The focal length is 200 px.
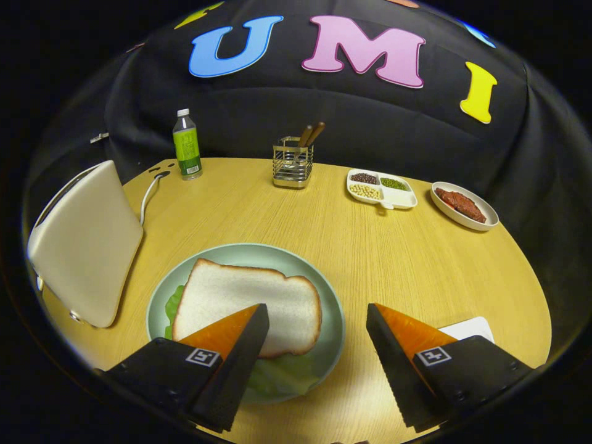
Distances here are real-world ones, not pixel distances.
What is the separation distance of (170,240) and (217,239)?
8.2 centimetres

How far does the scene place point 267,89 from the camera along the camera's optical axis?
0.458 metres

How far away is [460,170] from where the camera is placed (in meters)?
0.508

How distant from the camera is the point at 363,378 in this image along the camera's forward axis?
123mm

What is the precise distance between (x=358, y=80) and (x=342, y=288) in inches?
22.70

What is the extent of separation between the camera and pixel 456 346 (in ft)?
0.176

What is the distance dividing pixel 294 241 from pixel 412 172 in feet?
1.682

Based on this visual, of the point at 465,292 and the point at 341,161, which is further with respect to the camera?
the point at 341,161

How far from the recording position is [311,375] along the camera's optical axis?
0.392 feet

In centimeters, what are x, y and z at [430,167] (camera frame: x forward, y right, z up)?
(53.3, 43.3, 21.4)

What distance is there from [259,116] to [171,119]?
0.362 m

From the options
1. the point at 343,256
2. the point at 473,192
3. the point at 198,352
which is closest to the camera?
the point at 198,352

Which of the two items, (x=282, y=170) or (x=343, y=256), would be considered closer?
(x=343, y=256)

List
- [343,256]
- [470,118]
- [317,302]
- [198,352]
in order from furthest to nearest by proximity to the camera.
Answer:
[470,118], [343,256], [317,302], [198,352]

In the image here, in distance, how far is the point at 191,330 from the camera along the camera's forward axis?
13.9 cm

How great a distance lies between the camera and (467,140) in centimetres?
43.2

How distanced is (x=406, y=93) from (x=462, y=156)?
0.314m

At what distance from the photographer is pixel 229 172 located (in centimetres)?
48.5

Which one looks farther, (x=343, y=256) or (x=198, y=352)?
(x=343, y=256)

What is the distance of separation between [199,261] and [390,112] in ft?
1.971

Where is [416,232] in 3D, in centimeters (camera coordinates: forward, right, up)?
(30.6, 20.8, -2.0)

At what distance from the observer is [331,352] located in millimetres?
136

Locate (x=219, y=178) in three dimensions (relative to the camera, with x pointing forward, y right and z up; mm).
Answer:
(452, -184, 119)
